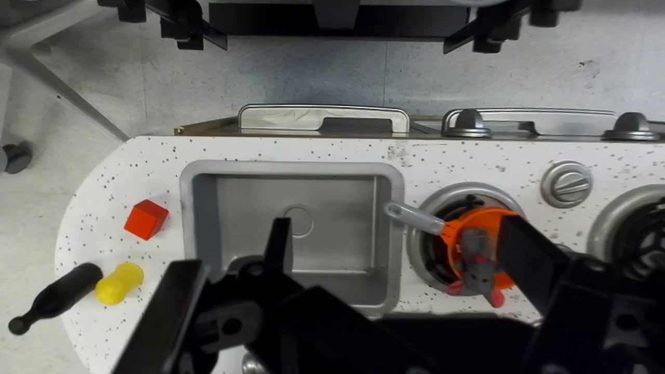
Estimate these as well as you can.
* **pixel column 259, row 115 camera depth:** 54.1 cm
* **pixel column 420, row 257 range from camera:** 43.8 cm
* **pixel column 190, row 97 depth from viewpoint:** 94.7 cm
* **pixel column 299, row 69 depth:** 93.1 cm
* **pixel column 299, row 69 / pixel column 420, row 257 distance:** 64.1 cm
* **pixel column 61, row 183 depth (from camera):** 101.9 cm
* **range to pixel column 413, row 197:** 43.3 cm
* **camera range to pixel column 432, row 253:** 43.4 cm
